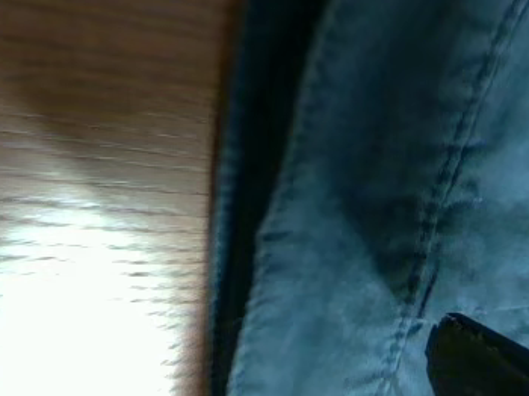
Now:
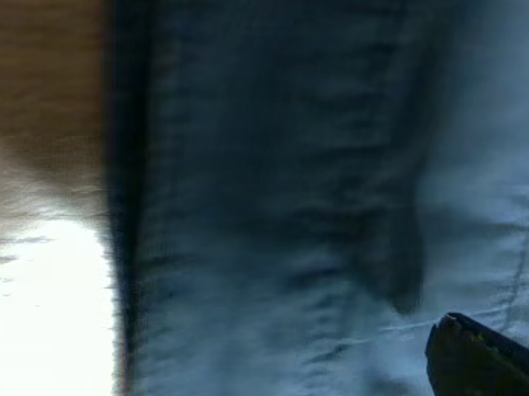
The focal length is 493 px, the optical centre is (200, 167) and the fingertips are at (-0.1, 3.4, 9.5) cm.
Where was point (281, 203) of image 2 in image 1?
[383, 190]
